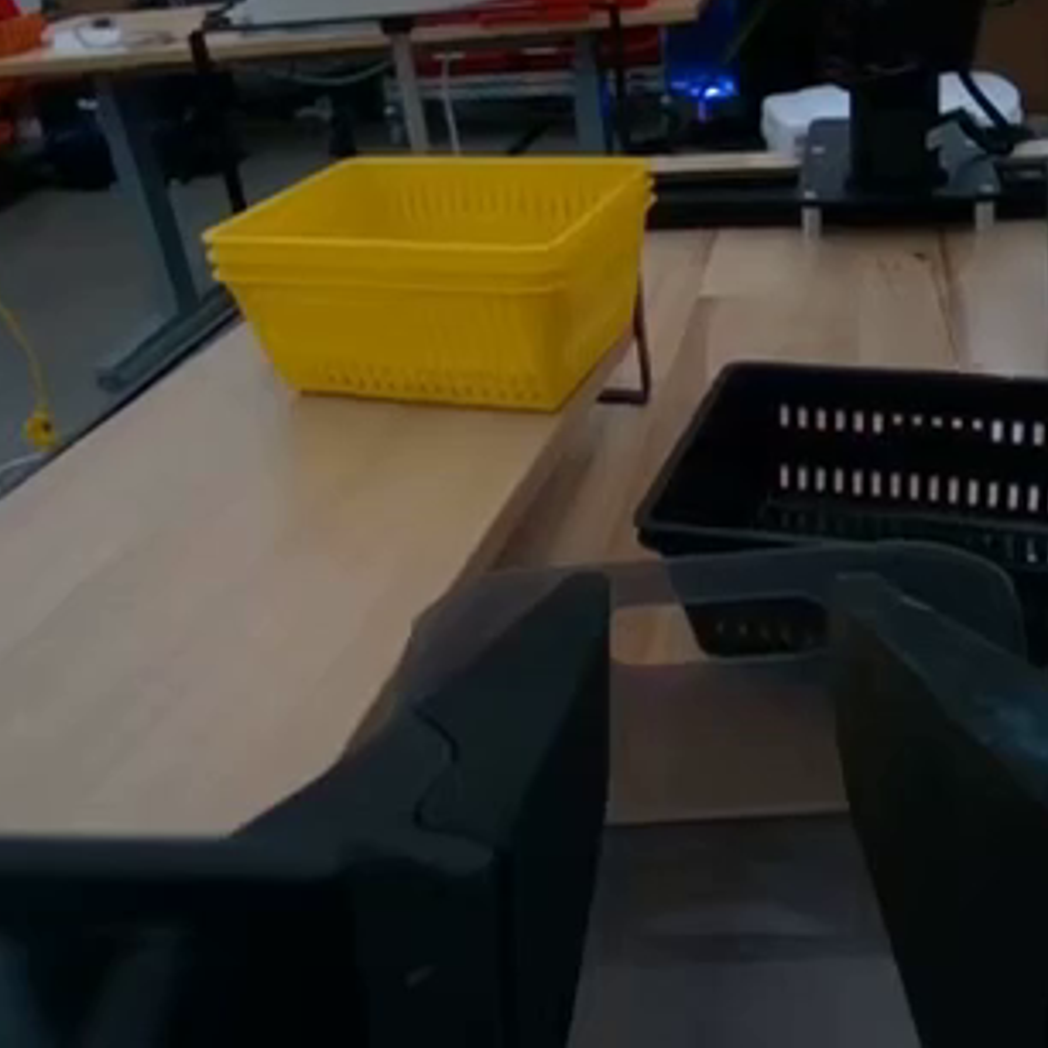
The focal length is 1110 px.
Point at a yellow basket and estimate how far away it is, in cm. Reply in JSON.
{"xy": [429, 275], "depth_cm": 40.9}
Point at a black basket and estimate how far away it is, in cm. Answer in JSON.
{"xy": [1029, 470], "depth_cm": 39.5}
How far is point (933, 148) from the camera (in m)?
0.715
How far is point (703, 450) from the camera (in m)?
0.380
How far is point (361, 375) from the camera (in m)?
0.452
